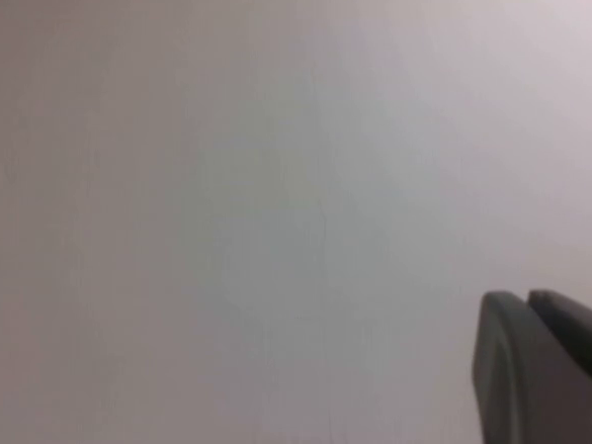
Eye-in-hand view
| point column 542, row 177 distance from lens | 82 centimetres. |
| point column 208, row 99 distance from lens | 84 centimetres. |
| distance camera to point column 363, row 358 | 81 centimetres. |
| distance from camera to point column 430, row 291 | 82 centimetres. |
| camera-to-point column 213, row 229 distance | 83 centimetres. |
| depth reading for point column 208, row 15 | 85 centimetres. |
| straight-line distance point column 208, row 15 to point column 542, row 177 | 50 centimetres. |
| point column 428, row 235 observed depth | 82 centimetres. |
